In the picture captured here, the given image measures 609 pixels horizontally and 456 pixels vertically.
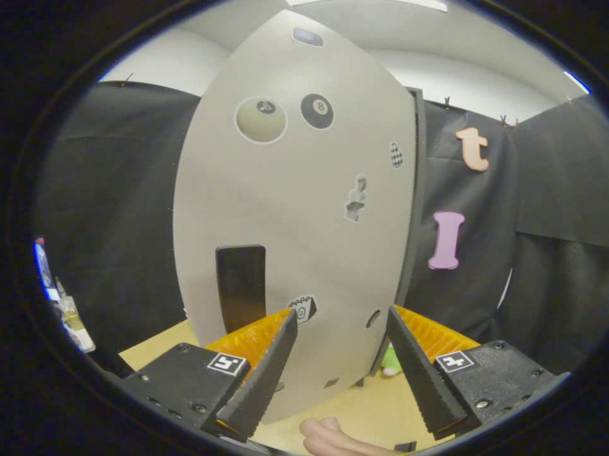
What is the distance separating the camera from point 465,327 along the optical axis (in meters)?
0.752

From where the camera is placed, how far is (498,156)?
2.110ft

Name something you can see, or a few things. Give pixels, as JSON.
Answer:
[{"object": "shoe cabinet", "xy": [296, 209]}, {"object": "dark upright handle", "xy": [242, 284]}, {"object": "pale wooden desk", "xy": [366, 405]}]

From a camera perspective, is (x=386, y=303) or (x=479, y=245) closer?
(x=386, y=303)

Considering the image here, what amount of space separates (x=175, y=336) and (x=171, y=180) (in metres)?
0.877

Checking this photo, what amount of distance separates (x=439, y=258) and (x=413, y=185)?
650mm

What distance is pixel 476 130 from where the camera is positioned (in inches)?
26.45

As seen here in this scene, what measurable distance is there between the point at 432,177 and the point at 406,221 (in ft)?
2.130

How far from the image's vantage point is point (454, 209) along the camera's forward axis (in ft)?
2.474

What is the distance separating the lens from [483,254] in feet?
2.340

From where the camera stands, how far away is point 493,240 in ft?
2.259

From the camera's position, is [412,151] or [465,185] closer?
[412,151]

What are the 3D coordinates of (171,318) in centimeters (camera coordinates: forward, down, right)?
(94.0, 59.6, -82.7)

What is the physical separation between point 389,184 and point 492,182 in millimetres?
887

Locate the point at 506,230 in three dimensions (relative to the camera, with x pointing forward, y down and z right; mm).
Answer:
(656, -3, 978)

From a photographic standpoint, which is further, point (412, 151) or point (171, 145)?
point (171, 145)

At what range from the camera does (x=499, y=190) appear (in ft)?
2.172

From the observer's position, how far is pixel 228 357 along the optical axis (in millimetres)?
73
